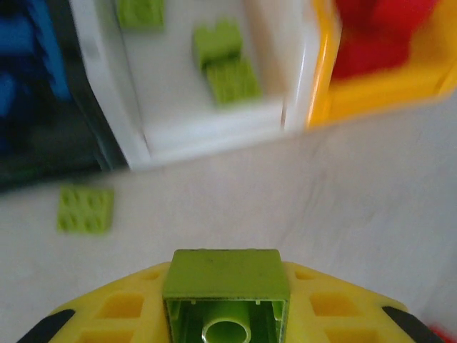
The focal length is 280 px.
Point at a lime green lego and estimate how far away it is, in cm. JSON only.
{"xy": [84, 206], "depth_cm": 19.1}
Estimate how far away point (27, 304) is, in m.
0.202
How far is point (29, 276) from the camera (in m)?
0.203
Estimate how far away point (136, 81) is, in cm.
21.1
